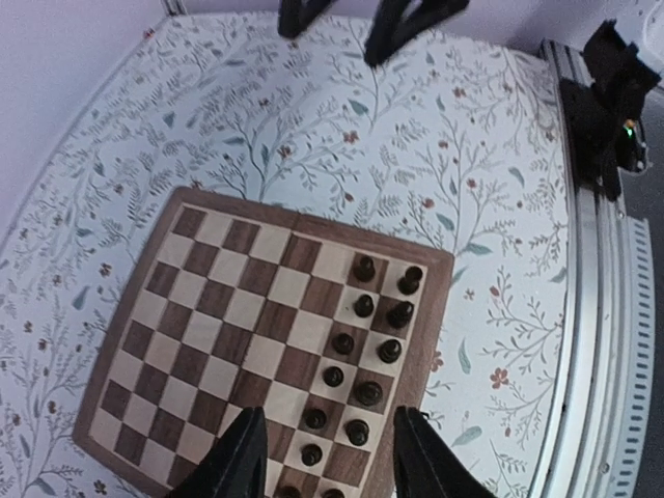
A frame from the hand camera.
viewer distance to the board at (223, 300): 29 cm
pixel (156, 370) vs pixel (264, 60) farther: pixel (264, 60)
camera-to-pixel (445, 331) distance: 29 cm
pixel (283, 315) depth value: 28 cm
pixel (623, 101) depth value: 27 cm
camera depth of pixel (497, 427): 25 cm
